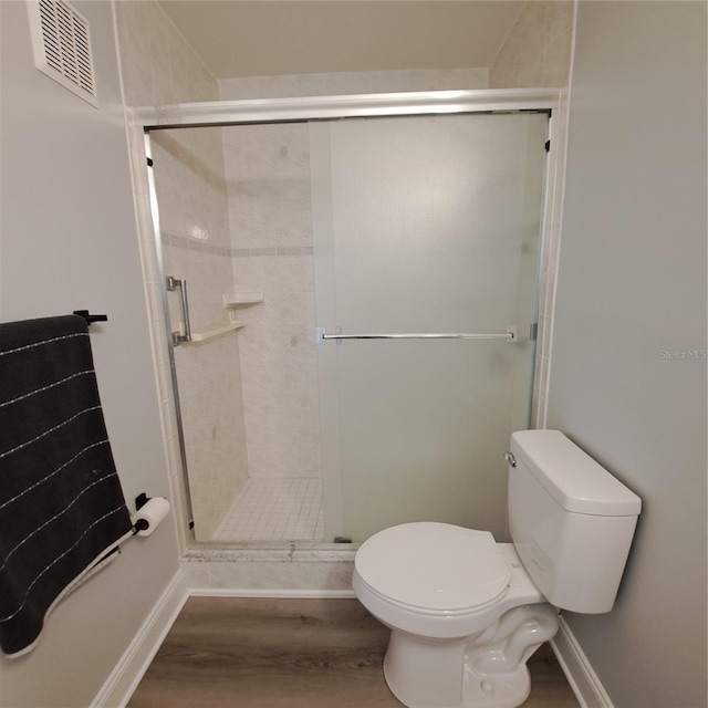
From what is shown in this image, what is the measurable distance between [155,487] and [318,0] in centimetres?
197

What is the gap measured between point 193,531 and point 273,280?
1382mm

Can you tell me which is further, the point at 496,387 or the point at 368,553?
the point at 496,387

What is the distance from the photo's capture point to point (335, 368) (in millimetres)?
1458

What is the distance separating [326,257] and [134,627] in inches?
57.9

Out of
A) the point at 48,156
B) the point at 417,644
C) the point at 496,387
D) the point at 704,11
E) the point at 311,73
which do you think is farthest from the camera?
the point at 311,73

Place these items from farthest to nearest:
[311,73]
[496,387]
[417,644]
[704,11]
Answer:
[311,73] → [496,387] → [417,644] → [704,11]

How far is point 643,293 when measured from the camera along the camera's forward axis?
2.88 feet

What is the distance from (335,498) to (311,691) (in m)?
0.62

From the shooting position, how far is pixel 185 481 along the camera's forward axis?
1.57 m

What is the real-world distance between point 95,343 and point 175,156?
3.03ft

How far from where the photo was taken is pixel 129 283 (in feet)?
4.09

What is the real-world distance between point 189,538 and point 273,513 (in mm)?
475

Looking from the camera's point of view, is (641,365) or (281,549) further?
(281,549)

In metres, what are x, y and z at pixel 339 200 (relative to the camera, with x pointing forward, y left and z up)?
(1.34, 0.06, 0.57)

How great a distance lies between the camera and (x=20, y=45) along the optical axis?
0.85 metres

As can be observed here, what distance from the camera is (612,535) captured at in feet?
2.91

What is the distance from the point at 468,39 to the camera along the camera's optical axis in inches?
64.8

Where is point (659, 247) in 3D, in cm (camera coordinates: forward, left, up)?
(83, -71, 25)

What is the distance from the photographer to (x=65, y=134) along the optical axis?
3.20ft

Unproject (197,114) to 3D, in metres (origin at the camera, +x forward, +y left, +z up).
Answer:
(1.31, 0.57, 0.87)

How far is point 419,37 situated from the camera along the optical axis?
1.62 metres

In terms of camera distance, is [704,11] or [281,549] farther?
[281,549]
